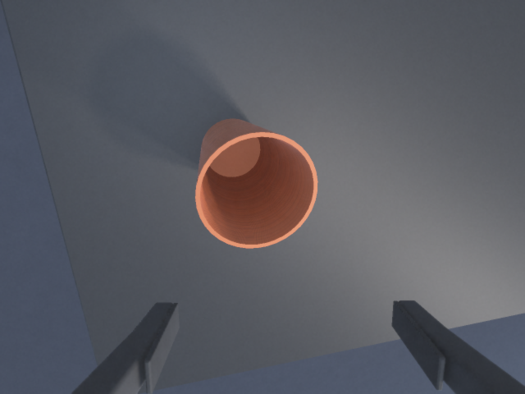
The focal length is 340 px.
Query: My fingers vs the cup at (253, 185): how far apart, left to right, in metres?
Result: 0.016 m to the left
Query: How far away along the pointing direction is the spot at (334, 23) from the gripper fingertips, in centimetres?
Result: around 21.5 cm
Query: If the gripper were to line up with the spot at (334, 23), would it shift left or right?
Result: right
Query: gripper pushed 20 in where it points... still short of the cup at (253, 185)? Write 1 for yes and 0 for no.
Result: 0
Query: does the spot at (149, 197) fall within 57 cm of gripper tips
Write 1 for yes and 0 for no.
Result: 1
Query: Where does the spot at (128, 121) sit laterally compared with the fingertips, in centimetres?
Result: 12.6 cm to the left
